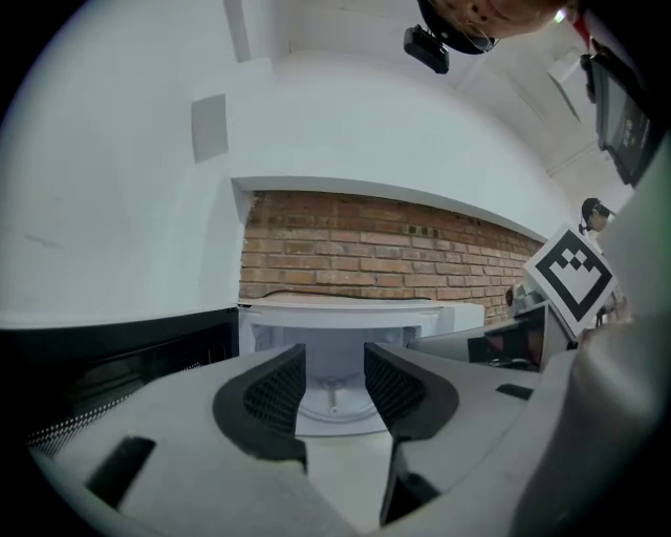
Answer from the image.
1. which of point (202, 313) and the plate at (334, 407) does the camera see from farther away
The plate at (334, 407) is farther.
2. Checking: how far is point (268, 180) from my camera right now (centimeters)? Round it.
It's 52 centimeters away.
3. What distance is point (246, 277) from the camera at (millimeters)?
About 575 millimeters.
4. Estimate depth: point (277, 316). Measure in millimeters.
Estimated at 223 millimeters.
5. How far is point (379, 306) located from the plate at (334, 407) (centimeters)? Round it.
roughly 23 centimeters
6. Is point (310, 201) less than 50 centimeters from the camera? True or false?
False
